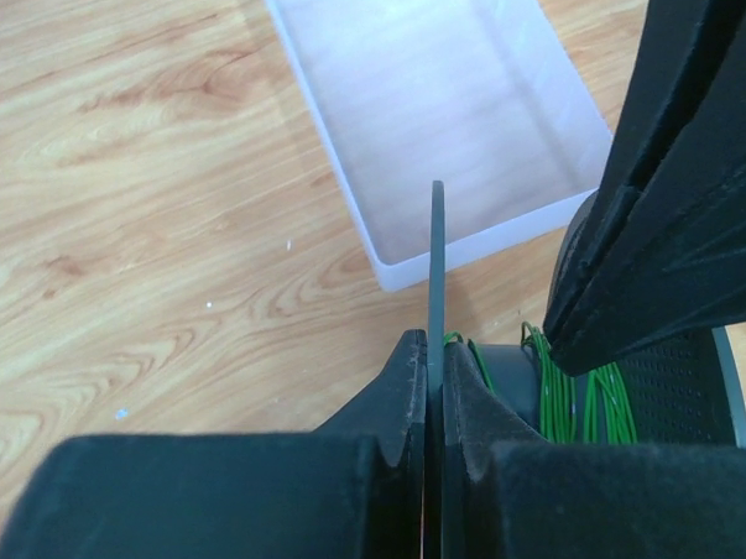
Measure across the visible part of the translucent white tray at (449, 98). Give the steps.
Actual size: about 17.9 cm
Edges: (323, 139), (559, 44)
Size in the image = sqrt((559 - 323)^2 + (139 - 44)^2) = 254 px
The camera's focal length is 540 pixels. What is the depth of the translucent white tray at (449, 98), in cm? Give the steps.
Depth = focal length * actual size / size in the image = 540 * 17.9 / 254 = 38.1 cm
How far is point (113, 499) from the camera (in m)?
0.031
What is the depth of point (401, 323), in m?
0.357
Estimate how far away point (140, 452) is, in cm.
3.3
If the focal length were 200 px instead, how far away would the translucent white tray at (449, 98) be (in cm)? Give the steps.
Depth = focal length * actual size / size in the image = 200 * 17.9 / 254 = 14.1 cm
